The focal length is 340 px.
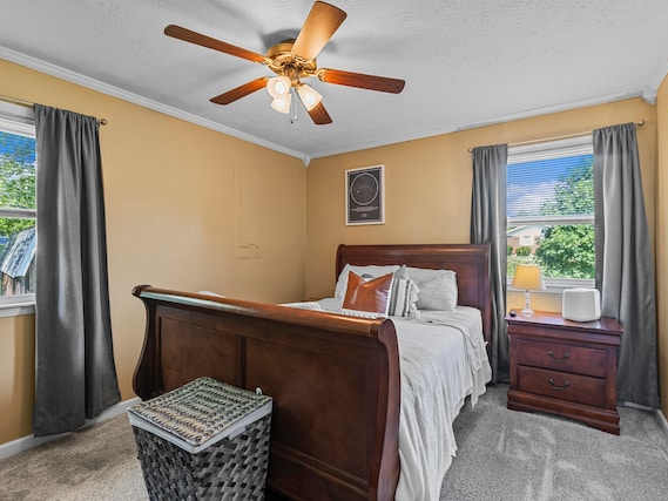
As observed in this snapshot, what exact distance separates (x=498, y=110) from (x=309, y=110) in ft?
6.02

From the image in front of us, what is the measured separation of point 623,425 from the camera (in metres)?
2.35

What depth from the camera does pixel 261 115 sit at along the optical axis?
320 centimetres

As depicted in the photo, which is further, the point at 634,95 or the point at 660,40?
the point at 634,95

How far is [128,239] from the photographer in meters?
2.80

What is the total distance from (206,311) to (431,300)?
1.90 metres

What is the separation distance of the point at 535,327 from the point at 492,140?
1.78m

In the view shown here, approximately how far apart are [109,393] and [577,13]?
3.83 m

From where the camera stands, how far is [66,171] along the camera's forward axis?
2389mm

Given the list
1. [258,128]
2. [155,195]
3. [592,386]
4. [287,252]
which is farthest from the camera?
[287,252]

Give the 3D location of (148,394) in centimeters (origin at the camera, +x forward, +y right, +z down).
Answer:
(232, -122, 95)

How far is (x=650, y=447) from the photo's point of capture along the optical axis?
2.07 meters

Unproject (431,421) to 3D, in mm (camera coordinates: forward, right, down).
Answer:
(1562, 448, 786)

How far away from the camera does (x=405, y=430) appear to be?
1.36m

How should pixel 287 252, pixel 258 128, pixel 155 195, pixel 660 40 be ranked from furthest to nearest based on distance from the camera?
1. pixel 287 252
2. pixel 258 128
3. pixel 155 195
4. pixel 660 40

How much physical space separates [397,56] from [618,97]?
1.91m

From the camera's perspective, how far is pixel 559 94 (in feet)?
8.83

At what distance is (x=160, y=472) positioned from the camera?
4.93ft

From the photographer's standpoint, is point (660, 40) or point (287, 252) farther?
point (287, 252)

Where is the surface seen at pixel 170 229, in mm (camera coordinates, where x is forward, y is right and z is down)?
(3084, -1428, -185)

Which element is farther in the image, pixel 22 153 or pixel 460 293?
pixel 460 293

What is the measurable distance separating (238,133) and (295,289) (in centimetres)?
194

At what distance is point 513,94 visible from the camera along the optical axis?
2.70 meters
